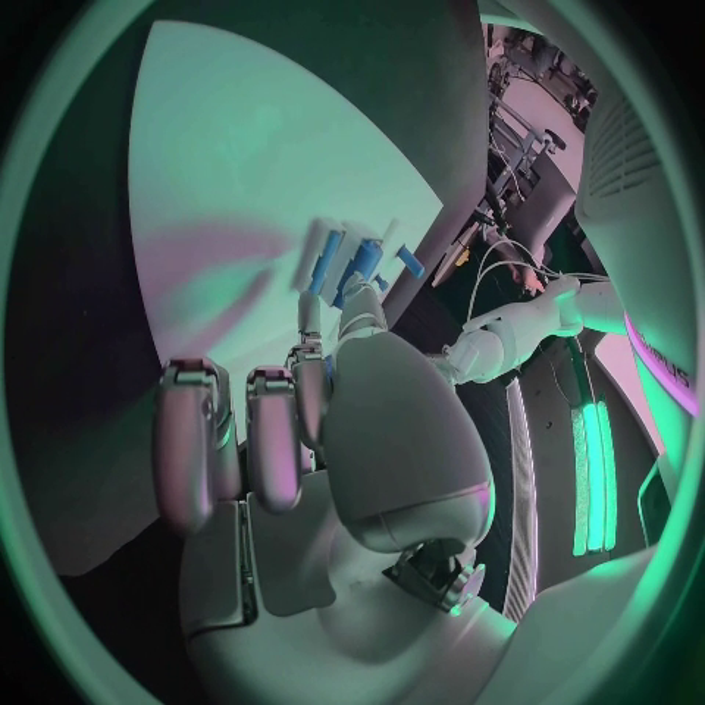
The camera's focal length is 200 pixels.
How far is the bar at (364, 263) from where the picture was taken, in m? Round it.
Around 0.16m.
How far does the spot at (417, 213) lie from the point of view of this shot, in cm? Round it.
Around 24cm.
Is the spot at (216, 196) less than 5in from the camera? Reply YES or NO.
YES.
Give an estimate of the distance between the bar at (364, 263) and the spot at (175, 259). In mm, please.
Around 133mm.
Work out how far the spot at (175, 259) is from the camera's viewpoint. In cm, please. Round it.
Around 7cm.
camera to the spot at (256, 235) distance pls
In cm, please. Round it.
Around 10cm.
